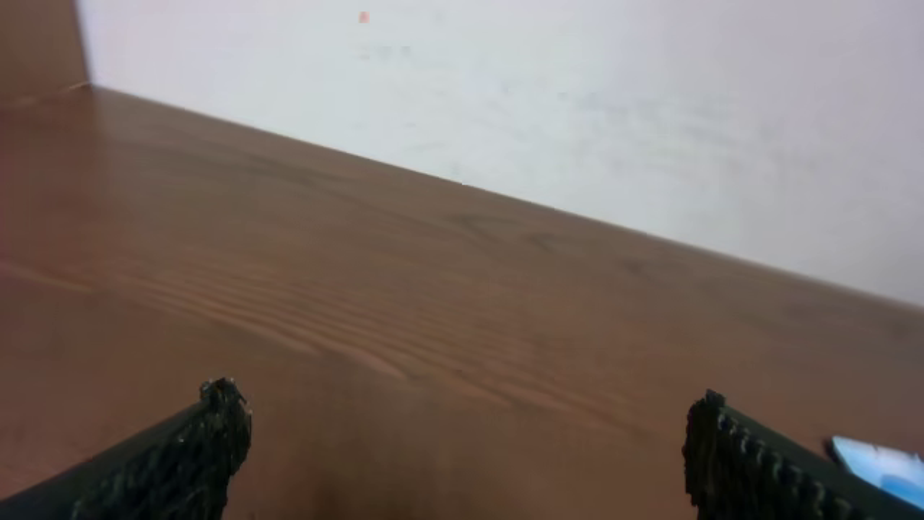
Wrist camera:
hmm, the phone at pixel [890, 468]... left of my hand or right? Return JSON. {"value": "right"}
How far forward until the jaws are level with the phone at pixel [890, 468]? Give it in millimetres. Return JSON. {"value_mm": 170}
